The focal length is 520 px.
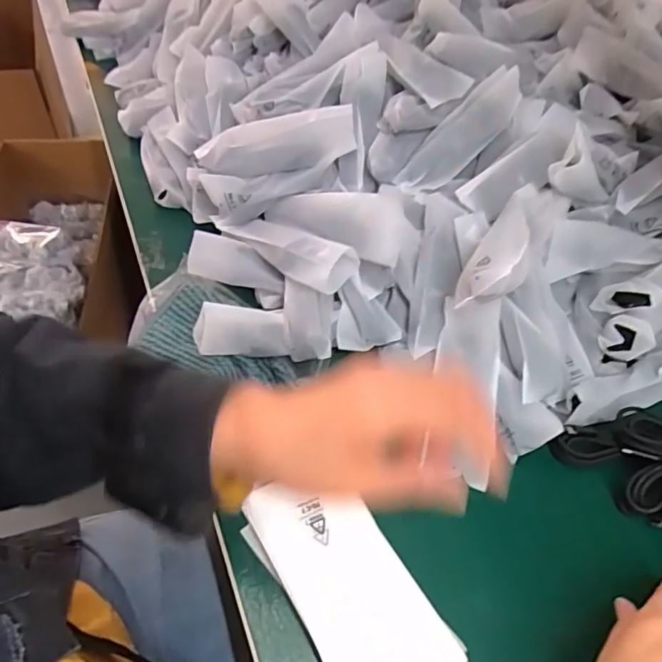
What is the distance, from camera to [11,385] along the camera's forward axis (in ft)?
0.933

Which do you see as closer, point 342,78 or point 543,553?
point 543,553

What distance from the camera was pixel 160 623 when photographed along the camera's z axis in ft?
1.438

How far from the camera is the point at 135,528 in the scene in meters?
0.483

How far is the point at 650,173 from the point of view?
497 millimetres

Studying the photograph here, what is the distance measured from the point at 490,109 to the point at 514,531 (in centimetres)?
39.5

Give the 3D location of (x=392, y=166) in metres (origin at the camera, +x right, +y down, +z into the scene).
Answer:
(0.060, -0.159, 0.501)

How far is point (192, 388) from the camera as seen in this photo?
284 mm

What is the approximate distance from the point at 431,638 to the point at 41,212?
49.81 inches

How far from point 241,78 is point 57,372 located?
1.391ft

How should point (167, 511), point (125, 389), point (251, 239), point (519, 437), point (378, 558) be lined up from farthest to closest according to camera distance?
point (251, 239)
point (519, 437)
point (378, 558)
point (167, 511)
point (125, 389)

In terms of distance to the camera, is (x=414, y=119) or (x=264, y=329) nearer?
(x=264, y=329)

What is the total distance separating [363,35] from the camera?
53.4cm

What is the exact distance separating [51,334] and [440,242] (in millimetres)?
326

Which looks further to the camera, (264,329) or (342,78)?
(342,78)

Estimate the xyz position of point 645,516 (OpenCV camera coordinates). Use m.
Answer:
(0.252, 0.148, 0.414)

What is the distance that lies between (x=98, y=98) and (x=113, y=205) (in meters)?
0.318

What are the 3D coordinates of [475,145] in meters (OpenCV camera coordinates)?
(0.140, -0.179, 0.501)

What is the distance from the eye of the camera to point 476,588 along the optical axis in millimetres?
477

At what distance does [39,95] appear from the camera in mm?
1348

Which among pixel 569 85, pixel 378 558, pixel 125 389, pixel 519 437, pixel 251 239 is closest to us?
pixel 125 389

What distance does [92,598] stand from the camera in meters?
0.386

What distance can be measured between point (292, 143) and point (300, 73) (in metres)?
0.094
